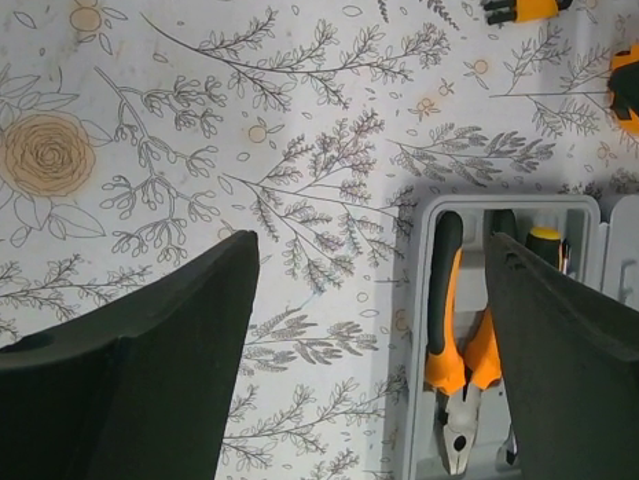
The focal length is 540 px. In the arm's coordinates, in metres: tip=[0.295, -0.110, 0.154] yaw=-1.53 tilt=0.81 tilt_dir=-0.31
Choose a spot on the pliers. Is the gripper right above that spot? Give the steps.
Pliers: at (456, 376)
Where the gripper would land: (278, 176)
Gap right in the image ~ 0.095 m
Gap up in the image ~ -0.116 m
Image right, in the arm's axes = (cos(yaw), sin(yaw)) = (cos(-1.53), sin(-1.53)) = (0.041, -0.999)
Image up, in the arm's axes = (-sin(yaw), cos(yaw)) = (0.999, 0.041)
Move = gap right * image right + gap up * image up = 0.095 * (0.041, -0.999) + (-0.116) * (0.999, 0.041) = (-0.112, -0.100) m
Target = tip + move = (0.295, -0.110) + (-0.112, -0.100) = (0.183, -0.210) m
Length of the move = sqrt((-0.112)**2 + (-0.100)**2) = 0.150 m
Lined up (within 0.02 m)? 0.150 >= 0.02, so no
